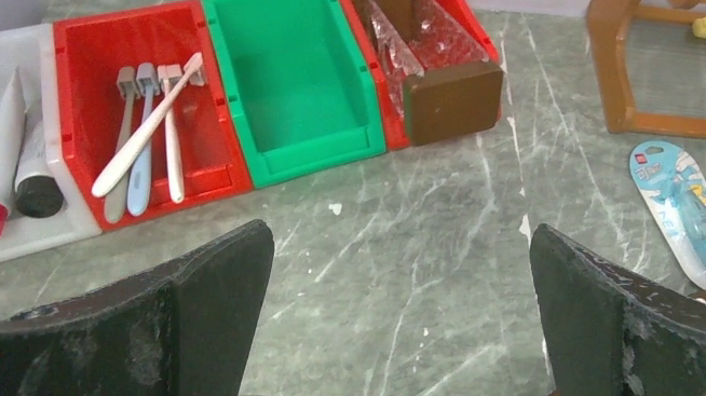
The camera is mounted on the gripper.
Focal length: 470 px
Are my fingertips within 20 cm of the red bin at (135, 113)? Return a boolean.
false
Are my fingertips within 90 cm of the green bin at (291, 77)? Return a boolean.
true
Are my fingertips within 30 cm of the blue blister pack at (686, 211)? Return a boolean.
false
